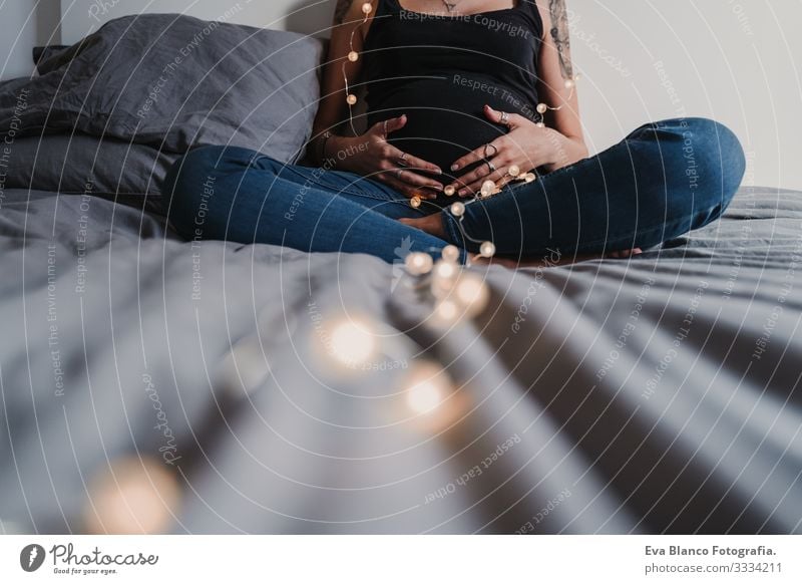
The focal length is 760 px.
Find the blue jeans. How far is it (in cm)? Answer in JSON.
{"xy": [512, 219], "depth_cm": 110.9}
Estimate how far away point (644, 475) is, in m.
0.678
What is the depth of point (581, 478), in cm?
68.4
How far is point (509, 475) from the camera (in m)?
0.678
